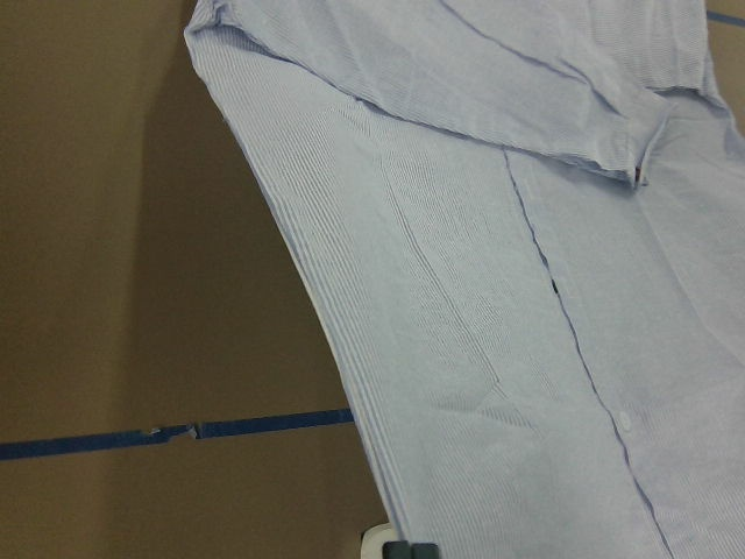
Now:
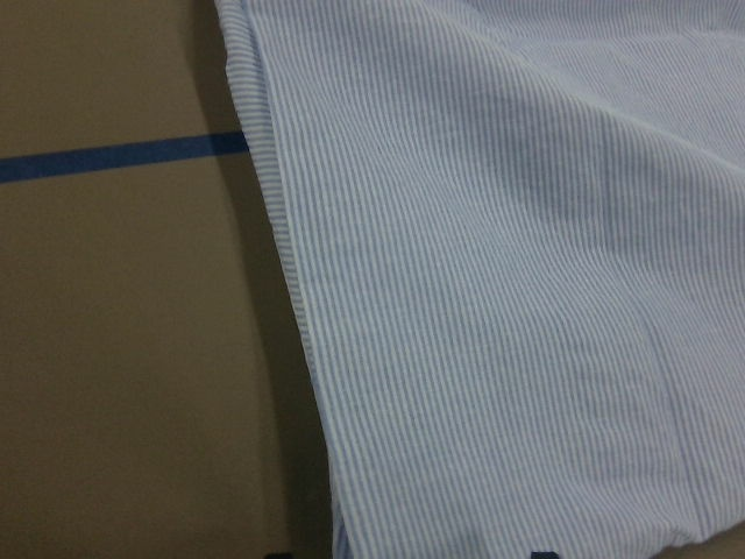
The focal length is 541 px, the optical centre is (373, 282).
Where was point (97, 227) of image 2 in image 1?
out of view
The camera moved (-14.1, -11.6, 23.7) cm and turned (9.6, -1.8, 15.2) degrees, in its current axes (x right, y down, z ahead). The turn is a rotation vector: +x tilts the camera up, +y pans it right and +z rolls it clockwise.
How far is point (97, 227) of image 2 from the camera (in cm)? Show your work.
Match in image 1: out of view, so can't triangulate
Depth by eye ≈ 18.7 cm
